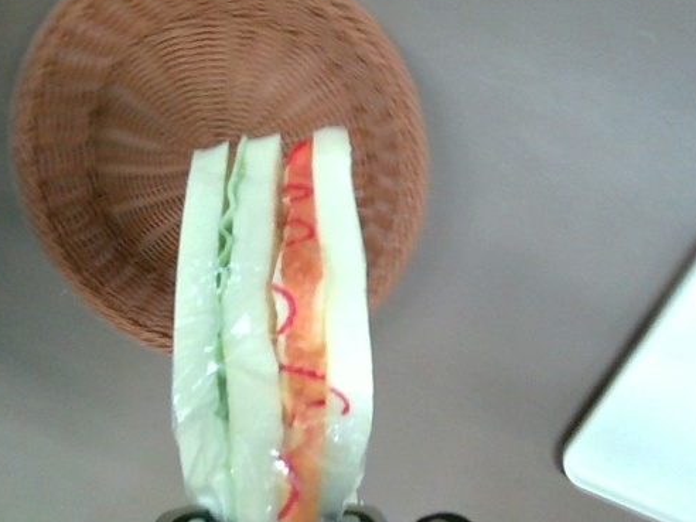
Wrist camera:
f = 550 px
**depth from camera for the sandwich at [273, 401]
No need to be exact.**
5 inches

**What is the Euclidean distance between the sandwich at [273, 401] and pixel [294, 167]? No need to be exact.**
3 inches

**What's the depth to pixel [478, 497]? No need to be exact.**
20 inches

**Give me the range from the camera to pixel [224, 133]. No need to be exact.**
16 inches

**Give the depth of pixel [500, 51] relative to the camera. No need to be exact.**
16 inches

